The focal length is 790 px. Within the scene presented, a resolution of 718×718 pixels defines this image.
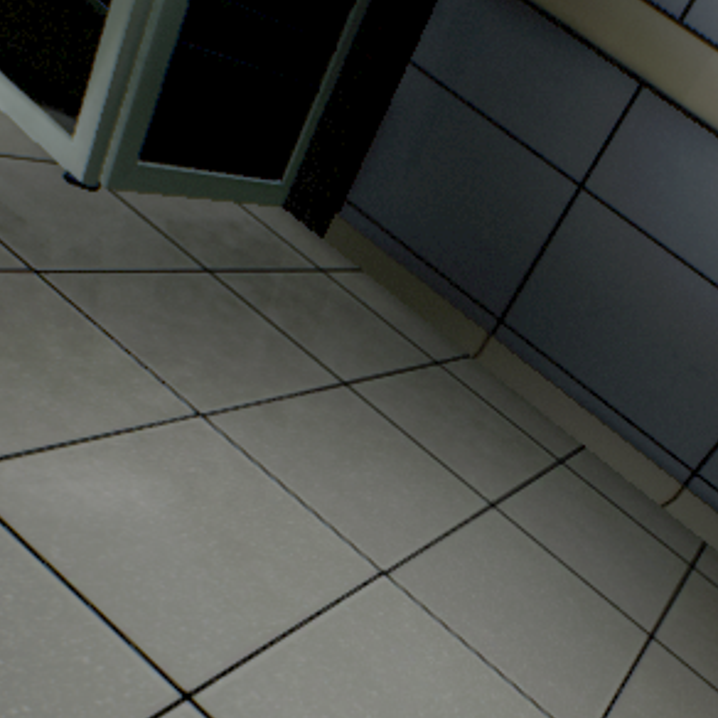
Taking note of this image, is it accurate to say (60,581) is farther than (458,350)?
No

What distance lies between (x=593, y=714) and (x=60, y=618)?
3.07 feet

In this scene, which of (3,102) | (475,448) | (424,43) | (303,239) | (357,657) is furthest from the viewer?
(303,239)

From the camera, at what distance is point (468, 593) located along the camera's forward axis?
5.07 ft

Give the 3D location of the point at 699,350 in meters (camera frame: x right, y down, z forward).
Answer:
(1.04, -0.03, 2.29)

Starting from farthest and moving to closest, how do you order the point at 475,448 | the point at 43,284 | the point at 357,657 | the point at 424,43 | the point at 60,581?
1. the point at 424,43
2. the point at 475,448
3. the point at 43,284
4. the point at 357,657
5. the point at 60,581

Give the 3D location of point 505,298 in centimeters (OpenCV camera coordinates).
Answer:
(50, -19, 264)

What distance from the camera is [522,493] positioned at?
2025 millimetres

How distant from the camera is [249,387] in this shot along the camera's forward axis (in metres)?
1.88

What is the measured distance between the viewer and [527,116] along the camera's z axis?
8.33 feet

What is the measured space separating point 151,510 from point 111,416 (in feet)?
0.82

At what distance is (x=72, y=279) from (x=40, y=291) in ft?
0.37

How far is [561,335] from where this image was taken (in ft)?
8.32

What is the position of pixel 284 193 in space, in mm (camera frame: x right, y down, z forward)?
(-229, -554, 3025)

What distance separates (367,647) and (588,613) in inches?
24.9

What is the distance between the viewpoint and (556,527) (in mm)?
1948

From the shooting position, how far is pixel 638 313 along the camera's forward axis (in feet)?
7.83

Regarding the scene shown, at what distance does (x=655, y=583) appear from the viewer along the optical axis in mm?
1919

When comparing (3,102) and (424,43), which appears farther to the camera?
(424,43)

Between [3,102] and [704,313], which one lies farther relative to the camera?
[3,102]

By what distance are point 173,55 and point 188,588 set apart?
5.33ft

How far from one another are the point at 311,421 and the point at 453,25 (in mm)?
1460

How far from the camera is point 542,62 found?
2.50 metres
